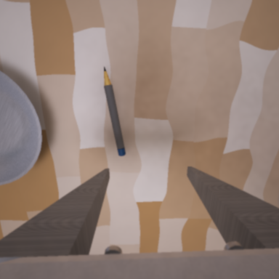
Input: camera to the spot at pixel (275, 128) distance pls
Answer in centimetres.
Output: around 18.6 cm
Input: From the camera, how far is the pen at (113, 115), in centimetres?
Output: around 16.2 cm
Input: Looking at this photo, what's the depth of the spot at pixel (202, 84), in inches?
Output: around 6.6 in
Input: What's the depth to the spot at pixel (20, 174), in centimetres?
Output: around 15.4 cm
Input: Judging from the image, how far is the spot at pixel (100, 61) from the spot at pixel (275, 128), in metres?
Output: around 0.229 m
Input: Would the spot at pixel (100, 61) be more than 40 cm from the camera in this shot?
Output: no
